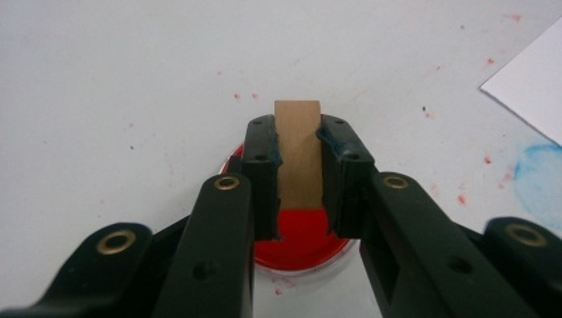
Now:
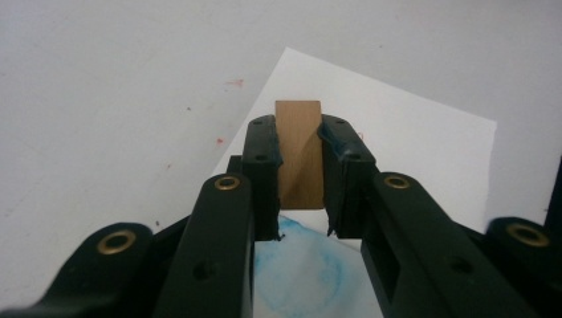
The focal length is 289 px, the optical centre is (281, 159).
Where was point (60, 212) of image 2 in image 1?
[337, 75]
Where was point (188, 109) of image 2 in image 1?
[462, 28]
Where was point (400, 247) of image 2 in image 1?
on the gripper
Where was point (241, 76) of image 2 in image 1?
[520, 13]
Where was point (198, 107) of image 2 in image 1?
[471, 29]
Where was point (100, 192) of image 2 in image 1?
[373, 70]
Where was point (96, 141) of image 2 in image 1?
[372, 30]
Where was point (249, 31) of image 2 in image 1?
out of view
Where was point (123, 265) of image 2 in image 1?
on the gripper
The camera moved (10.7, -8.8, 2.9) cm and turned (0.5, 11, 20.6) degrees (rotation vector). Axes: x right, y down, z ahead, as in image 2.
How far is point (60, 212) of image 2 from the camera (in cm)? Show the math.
In image 1: (337, 75)
Lens distortion: small
Corrected for the turn = (337, 75) rotated by (-0.5, -11, -20.6) degrees = (250, 74)
Shift in x = 250 - 60 = 190 px
Pixels from centre = 250 - 281 = -31 px
Depth = (focal length * move right - pixels from centre * move ahead) / shift = (289 * 10.7 - (-31) * 2.9) / 190 = (3092.3 - (-89.9)) / 190 = 3182.2 / 190 = 16.7 cm
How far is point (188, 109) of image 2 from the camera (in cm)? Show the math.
In image 1: (462, 28)
Lens distortion: small
Corrected for the turn = (462, 28) rotated by (-0.5, -11, -20.6) degrees = (342, 0)
Shift in x = 342 - 188 = 154 px
Pixels from centre = 342 - 281 = 61 px
Depth = (focal length * move right - pixels from centre * move ahead) / shift = (289 * 10.7 - 61 * 2.9) / 154 = (3092.3 - 176.9) / 154 = 2915.4 / 154 = 18.9 cm
